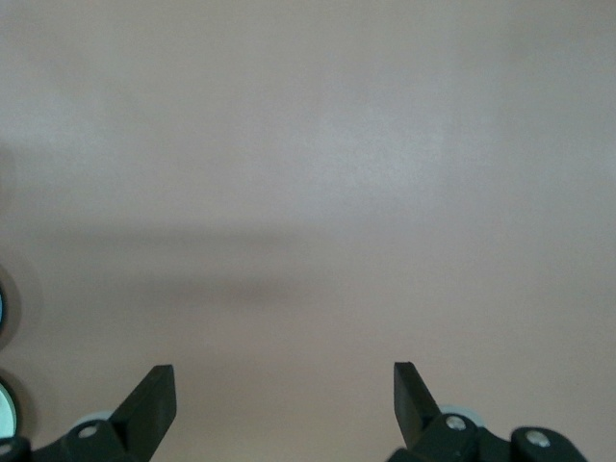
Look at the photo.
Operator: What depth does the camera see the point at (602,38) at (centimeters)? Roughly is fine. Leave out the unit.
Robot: 57
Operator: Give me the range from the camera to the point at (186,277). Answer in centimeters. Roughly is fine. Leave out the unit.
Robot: 61
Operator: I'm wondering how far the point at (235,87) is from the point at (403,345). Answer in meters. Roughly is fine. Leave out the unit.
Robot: 0.50
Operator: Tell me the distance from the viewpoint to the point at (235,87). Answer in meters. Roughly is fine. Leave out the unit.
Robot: 0.58
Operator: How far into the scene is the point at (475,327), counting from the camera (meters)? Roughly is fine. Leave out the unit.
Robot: 0.62
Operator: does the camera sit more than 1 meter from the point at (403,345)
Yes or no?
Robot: No.
